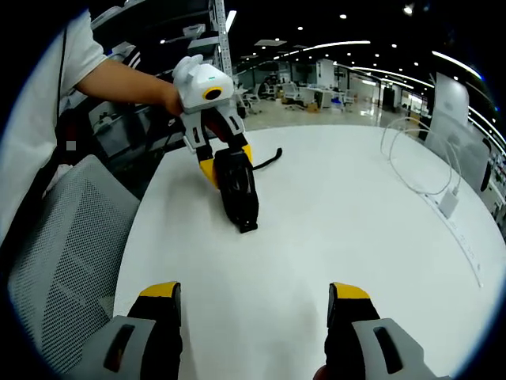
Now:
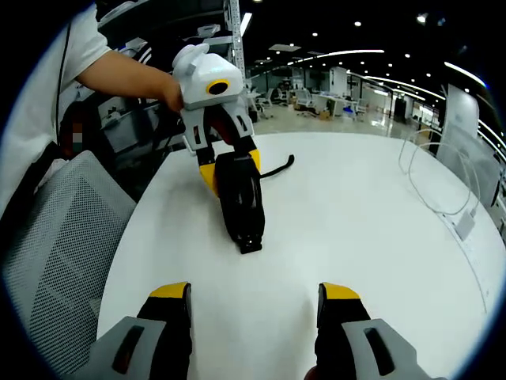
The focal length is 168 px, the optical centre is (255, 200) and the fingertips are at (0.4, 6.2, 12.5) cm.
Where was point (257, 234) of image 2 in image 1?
[252, 217]
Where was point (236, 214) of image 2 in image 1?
[233, 200]
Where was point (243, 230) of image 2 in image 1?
[241, 214]
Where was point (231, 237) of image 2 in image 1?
[230, 219]
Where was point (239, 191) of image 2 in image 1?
[236, 179]
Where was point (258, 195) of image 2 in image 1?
[252, 183]
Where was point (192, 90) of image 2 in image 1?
[191, 96]
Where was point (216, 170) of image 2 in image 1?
[214, 164]
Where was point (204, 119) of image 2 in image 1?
[201, 121]
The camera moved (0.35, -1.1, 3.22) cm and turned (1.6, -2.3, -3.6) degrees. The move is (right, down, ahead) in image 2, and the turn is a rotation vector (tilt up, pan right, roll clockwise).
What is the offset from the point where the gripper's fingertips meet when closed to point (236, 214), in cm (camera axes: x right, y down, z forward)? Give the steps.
In image 1: (233, 200)
Lens distortion: too large to triangulate
Estimated depth ≈ 17.4 cm
Right of the camera = (x − centre x) × depth / focal length = (236 − 255) × 17.4 / 168 = -2.0 cm
Down from the camera = (y − centre y) × depth / focal length = (214 − 200) × 17.4 / 168 = 1.4 cm
Offset = (right, down, depth) − fingertips = (-2.0, 1.4, 17.4) − (0.4, 6.2, 12.5) = (-2.4, -4.8, 4.9) cm
Between the fingers? no
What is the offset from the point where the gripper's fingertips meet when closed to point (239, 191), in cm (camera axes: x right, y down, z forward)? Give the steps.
In image 1: (236, 179)
Lens distortion: small
Corrected for the turn = (236, 179) rotated by (-1.6, 2.3, 3.6) degrees = (244, 183)
Shift in y = 183 − 191 = -8 px, too small to triangulate
Estimated depth ≈ 17.1 cm
Right of the camera = (x − centre x) × depth / focal length = (239 − 255) × 17.1 / 168 = -1.6 cm
Down from the camera = (y − centre y) × depth / focal length = (191 − 200) × 17.1 / 168 = -0.9 cm
Offset = (right, down, depth) − fingertips = (-1.6, -0.9, 17.1) − (0.4, 6.2, 12.5) = (-2.0, -7.1, 4.6) cm
Between the fingers? no
